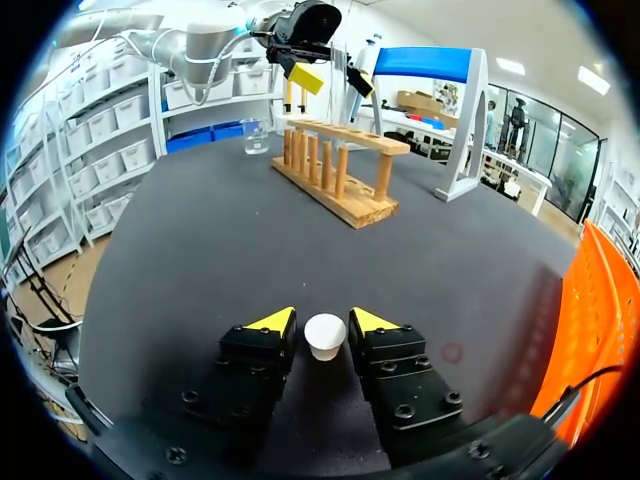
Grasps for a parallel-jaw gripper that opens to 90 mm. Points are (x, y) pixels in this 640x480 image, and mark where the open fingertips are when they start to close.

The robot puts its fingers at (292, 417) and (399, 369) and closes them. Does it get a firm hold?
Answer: No

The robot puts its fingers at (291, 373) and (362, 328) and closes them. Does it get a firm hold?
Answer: Yes

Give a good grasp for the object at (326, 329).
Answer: [[287, 342], [361, 347]]

